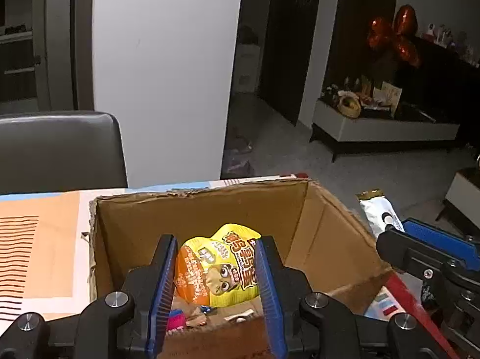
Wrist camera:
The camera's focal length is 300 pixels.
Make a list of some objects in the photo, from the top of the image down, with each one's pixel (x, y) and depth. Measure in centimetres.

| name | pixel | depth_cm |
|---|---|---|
| red balloon | [405, 21] | 205.0 |
| red balloon | [379, 26] | 200.9 |
| red balloon | [376, 42] | 208.7 |
| red balloon | [403, 47] | 198.4 |

